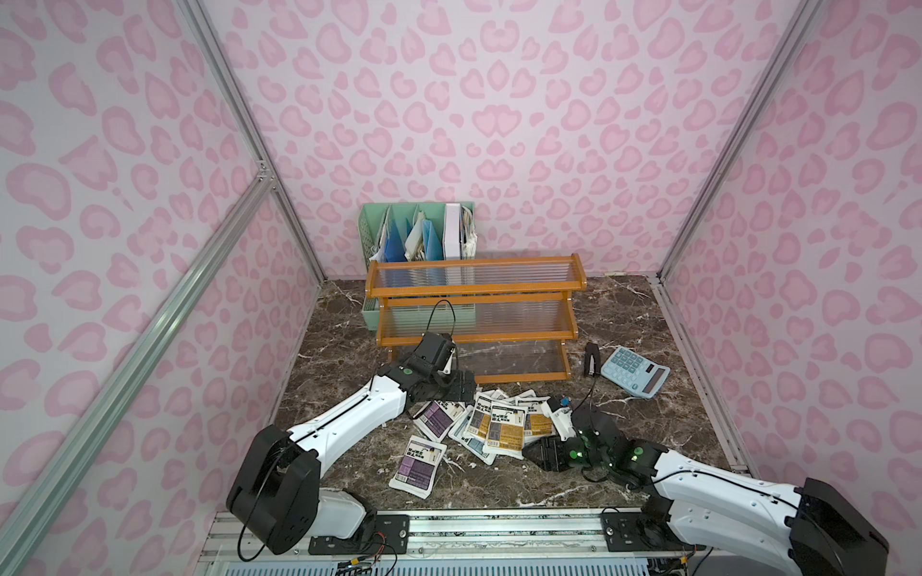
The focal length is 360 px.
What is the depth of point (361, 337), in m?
1.085
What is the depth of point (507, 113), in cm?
88.3
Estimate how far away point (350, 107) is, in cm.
86.9
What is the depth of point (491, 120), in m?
0.897
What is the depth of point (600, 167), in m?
0.986
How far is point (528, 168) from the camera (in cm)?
99.3
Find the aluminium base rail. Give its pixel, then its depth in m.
(479, 543), 0.742 m
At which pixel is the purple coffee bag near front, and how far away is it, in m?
(417, 470), 0.828 m
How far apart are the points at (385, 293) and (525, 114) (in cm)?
55.6
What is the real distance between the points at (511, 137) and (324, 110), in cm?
46.2
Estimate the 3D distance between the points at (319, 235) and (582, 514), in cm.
106.2
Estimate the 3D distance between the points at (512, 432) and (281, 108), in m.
0.945
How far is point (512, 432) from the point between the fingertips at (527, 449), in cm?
5.2
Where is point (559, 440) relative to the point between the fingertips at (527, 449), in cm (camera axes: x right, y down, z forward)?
5.2, -4.9, -7.7
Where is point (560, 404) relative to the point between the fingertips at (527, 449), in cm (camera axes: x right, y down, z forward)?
6.2, -11.2, -4.2
